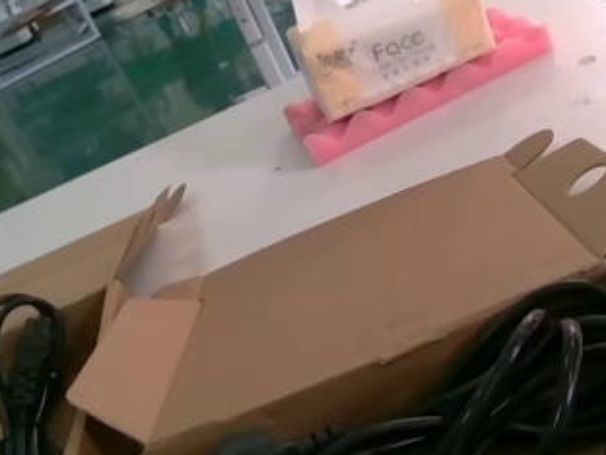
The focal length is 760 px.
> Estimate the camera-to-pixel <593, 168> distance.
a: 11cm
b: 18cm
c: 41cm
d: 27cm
c
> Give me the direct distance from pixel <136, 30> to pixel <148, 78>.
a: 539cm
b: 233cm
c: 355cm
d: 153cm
d
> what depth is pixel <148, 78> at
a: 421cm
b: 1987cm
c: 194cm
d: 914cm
a
